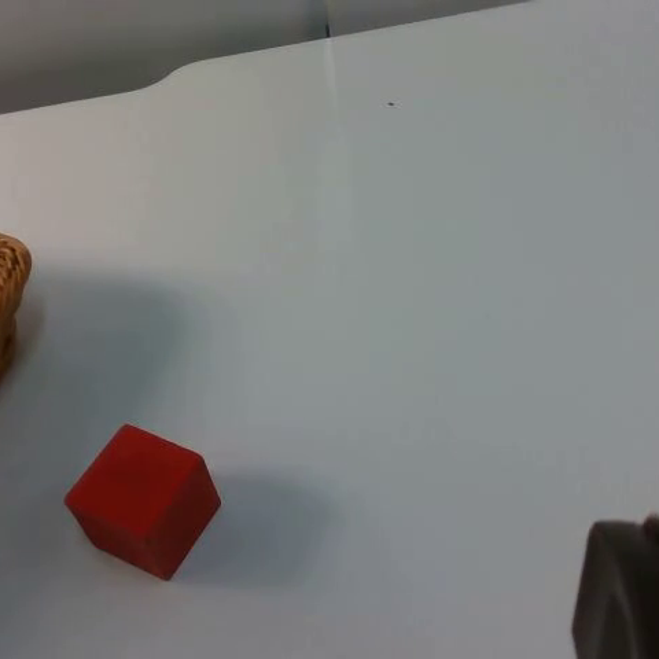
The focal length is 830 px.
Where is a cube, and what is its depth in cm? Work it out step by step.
Position in the image: (144, 497)
Edges: (92, 464), (199, 535)
Apparent span = √((199 - 92)² + (535 - 464)²) = 128 px
Real span ≈ 6.5 cm
Distance = focal length × real span / apparent span = 830 × 6.5 / 128 = 42.1 cm
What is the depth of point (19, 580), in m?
0.432
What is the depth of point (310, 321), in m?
0.521
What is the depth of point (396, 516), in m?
0.426
